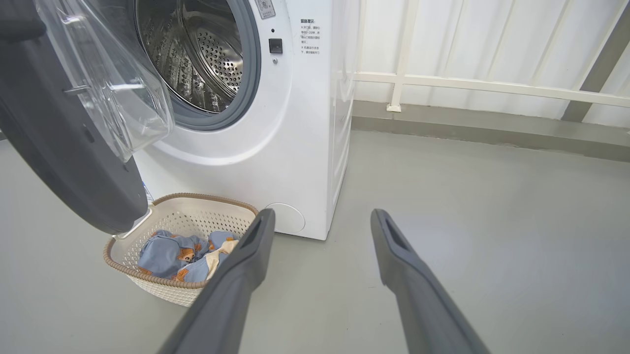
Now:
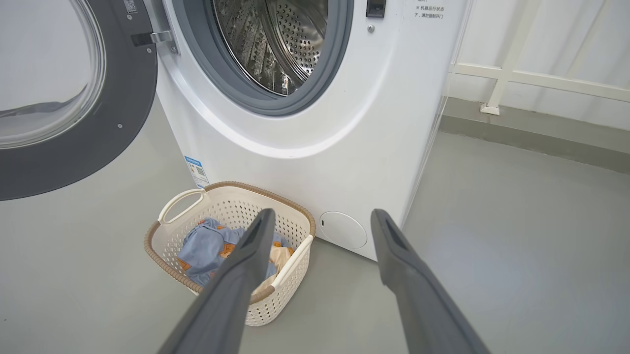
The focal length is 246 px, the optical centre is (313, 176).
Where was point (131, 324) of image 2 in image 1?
[98, 338]
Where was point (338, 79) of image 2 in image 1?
[258, 98]
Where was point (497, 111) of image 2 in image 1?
[399, 109]
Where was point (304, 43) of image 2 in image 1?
[227, 65]
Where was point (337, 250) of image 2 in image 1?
[282, 237]
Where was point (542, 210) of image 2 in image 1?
[436, 180]
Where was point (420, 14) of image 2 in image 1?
[305, 52]
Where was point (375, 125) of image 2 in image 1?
[290, 129]
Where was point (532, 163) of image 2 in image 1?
[429, 146]
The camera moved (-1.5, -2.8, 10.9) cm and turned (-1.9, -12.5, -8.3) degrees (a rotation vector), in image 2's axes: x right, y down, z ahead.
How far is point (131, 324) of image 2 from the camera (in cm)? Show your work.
In image 1: (98, 338)
Lens distortion: too large to triangulate
Depth by eye: about 43.0 cm
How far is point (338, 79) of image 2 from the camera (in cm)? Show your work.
In image 1: (258, 98)
Lens distortion: small
Without the rotation = (258, 98) rotated by (1.9, 12.5, 8.3) degrees = (324, 87)
Shift in x = 324 - 338 = -14 px
Pixels from centre = 324 - 313 = 11 px
Depth = (focal length * move right - pixels from centre * move ahead) / shift = (246 * (-1.5) - 11 * 10.9) / (-14) = (-369 - 119.9) / (-14) = -488.9 / (-14) = 34.9 cm
